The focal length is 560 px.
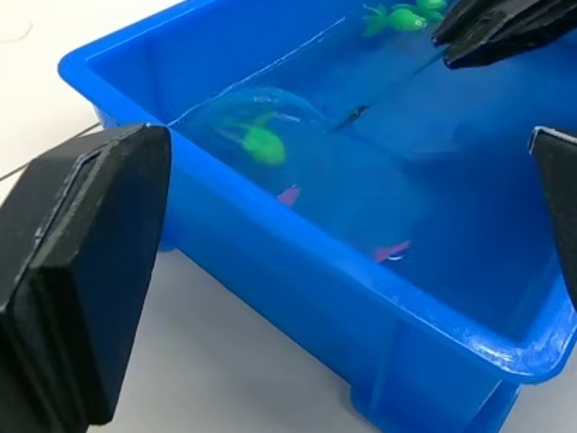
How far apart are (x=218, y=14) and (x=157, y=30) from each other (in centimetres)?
3.1

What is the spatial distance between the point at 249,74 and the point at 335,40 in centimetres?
7.0

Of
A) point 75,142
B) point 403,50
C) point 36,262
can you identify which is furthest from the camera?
point 403,50

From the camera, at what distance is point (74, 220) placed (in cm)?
6.3

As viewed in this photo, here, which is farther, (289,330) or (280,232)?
(289,330)

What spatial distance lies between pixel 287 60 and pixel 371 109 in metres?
0.05

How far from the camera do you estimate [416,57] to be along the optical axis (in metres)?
0.32

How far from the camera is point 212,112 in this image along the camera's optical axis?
0.26m

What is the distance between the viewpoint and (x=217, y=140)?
10.09 inches

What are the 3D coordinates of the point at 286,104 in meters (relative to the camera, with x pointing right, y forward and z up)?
(-0.001, 0.274, 0.057)

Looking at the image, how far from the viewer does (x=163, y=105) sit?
23.9 cm

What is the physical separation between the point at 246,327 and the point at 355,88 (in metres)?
0.14

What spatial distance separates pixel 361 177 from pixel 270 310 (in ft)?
0.26

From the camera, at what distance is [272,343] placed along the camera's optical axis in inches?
8.32

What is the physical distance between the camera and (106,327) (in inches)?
2.72

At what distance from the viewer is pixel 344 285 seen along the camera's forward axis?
0.14 metres

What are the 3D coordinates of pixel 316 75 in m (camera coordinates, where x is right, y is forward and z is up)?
(0.015, 0.294, 0.076)

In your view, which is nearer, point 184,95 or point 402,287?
point 402,287

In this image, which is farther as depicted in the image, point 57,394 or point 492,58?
point 492,58

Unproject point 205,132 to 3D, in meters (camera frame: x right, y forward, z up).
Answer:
(-0.038, 0.256, 0.039)

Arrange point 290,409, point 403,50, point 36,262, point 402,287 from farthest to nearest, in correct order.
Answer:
1. point 403,50
2. point 290,409
3. point 402,287
4. point 36,262

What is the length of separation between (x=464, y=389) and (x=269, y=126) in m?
0.16

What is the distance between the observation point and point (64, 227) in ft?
0.21
